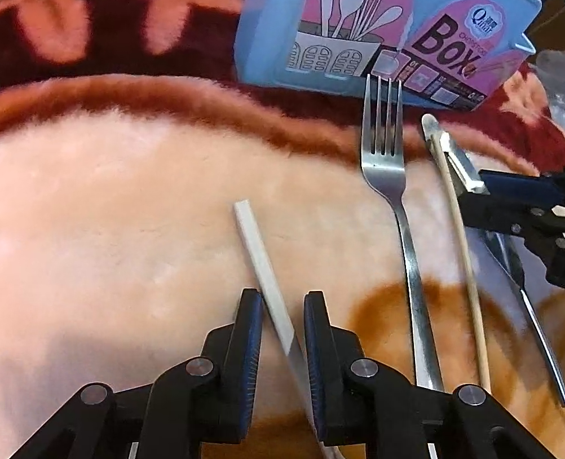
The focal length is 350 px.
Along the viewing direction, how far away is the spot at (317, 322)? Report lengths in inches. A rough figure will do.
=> 4 in.
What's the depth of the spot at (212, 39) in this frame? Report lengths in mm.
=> Approximately 174 mm.
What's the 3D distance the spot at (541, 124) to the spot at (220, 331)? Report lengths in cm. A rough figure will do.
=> It comes to 33 cm.
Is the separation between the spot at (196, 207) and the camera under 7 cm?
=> No
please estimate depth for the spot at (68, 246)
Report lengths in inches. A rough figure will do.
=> 4 in or so.
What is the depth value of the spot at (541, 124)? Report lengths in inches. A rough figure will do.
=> Roughly 10 in from the viewpoint.
